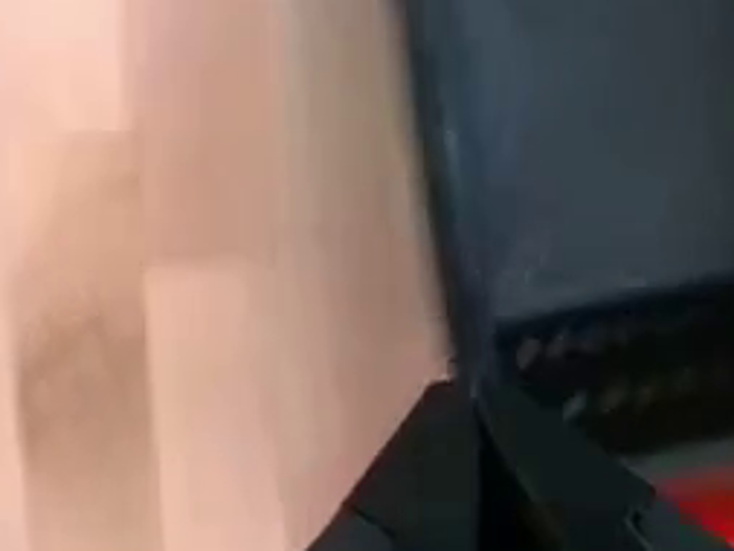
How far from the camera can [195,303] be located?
341mm

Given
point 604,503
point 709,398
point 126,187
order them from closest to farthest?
point 604,503 < point 709,398 < point 126,187

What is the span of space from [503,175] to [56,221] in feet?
0.519

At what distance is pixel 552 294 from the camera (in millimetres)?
343

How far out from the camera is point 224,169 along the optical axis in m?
0.335

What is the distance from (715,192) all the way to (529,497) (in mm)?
298

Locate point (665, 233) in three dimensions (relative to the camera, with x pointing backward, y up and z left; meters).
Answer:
(-0.346, 0.015, -0.110)

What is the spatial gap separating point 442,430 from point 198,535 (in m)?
0.286

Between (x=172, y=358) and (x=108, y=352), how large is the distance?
0.89 inches

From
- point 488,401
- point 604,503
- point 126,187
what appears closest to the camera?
point 604,503

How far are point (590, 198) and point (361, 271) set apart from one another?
0.087m

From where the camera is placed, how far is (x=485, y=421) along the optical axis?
0.301 feet

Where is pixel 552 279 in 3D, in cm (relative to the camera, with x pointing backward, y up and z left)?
(-34.3, -0.2, -6.8)

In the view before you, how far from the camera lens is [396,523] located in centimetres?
7.2

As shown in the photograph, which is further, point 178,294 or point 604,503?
point 178,294

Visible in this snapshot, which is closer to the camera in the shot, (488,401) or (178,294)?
(488,401)

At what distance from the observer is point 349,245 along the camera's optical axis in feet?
1.138

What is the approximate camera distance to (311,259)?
1.133 feet

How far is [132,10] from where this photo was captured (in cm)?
32.2

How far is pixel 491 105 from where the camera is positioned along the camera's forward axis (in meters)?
0.337

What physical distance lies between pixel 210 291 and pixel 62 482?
8.9 cm

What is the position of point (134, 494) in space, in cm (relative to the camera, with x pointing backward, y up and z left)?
(-34.9, -8.1, 8.6)

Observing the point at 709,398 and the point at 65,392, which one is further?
the point at 65,392
